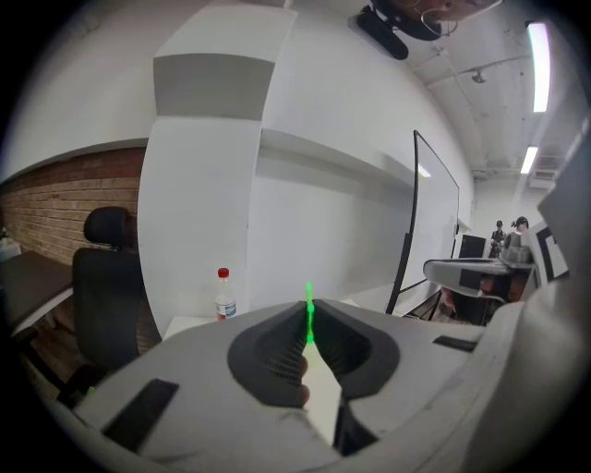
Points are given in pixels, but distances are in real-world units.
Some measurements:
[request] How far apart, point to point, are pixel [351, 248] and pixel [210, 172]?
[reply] 80.3 centimeters
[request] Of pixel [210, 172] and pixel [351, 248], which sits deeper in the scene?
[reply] Pixel [351, 248]
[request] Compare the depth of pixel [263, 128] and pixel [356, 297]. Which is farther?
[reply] Pixel [356, 297]
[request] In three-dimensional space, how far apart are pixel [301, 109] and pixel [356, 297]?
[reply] 115.8 centimeters
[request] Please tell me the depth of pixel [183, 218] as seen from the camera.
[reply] 35.3 centimeters
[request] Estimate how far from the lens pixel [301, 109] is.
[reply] 44.3 centimeters
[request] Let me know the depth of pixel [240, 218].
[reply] 42.0 centimeters
